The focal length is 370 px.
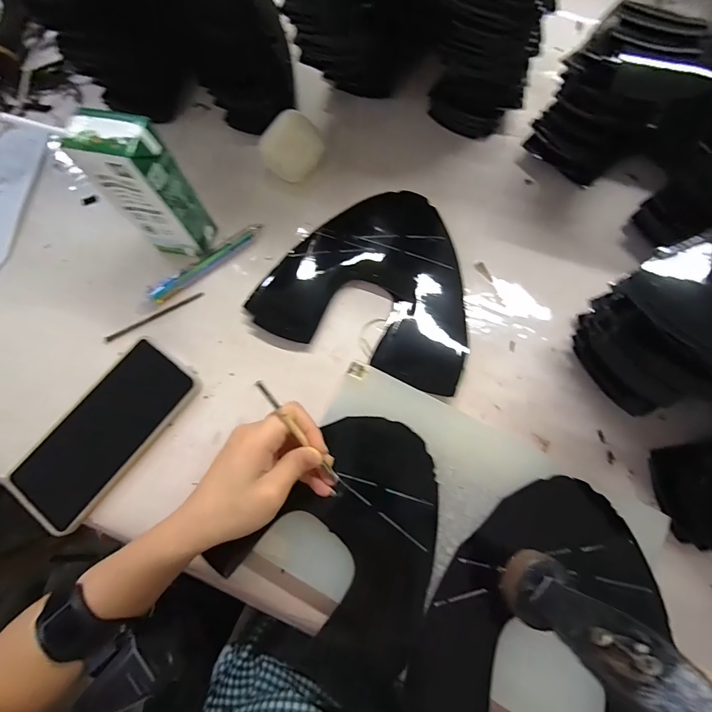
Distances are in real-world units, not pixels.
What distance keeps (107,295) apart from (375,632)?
1.628 feet

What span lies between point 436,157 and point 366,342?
229mm

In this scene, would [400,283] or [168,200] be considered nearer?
[168,200]

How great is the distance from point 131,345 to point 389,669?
395 mm

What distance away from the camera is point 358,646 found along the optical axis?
37.2cm

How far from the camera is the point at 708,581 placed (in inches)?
11.26

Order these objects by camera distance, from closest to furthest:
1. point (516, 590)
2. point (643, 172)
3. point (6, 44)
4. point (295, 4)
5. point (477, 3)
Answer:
point (516, 590), point (477, 3), point (295, 4), point (643, 172), point (6, 44)

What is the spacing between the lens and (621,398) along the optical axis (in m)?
0.295

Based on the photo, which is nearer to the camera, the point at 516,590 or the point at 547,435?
the point at 516,590

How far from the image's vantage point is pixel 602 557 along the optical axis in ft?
0.895

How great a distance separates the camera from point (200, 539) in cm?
22.5

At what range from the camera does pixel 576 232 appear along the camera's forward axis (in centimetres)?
37.1

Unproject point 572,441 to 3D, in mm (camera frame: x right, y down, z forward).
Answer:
(184, 73, 315)

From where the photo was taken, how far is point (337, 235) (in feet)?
1.202

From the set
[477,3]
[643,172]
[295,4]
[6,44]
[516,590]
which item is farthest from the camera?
[6,44]

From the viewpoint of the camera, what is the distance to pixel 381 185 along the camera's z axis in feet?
1.301

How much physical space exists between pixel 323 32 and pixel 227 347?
0.986ft

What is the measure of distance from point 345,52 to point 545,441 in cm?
40.8

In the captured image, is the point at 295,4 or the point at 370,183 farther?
the point at 370,183

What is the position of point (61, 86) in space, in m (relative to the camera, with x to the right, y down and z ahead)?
(-0.346, -0.317, 0.436)

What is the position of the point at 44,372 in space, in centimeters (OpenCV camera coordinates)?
(-38.7, 2.0, 46.1)

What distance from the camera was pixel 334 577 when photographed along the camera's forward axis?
277 millimetres

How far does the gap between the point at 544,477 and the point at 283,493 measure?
0.658ft
